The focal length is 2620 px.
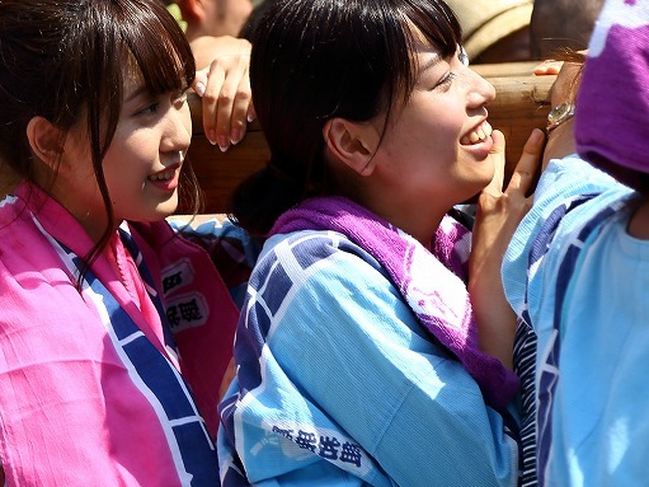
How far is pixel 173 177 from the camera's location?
3838 millimetres

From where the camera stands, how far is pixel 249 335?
3.46m

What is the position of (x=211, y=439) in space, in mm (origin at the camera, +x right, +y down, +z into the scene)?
(-162, 281, 3766)

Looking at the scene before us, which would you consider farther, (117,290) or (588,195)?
(117,290)

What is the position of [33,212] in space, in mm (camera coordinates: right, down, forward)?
(-429, -45, 3864)

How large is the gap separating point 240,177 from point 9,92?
407mm

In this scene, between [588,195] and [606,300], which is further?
[588,195]

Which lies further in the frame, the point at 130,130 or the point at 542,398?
the point at 130,130

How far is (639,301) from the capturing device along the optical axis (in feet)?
8.21

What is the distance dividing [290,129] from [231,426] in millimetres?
507

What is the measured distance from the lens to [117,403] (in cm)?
360

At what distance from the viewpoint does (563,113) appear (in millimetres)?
3521

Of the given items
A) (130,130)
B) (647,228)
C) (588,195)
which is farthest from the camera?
(130,130)

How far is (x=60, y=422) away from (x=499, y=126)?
0.78 meters

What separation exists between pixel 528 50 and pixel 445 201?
7.54ft

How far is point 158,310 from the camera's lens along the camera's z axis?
4.04m

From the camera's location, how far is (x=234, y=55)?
13.5 feet

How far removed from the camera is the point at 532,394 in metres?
3.28

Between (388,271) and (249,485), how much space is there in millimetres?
334

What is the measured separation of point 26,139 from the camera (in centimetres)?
388

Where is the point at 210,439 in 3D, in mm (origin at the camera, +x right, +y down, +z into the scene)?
(-162, 277, 3713)

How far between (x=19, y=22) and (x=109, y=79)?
0.18 meters

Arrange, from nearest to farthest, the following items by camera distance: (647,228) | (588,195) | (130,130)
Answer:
(647,228) → (588,195) → (130,130)
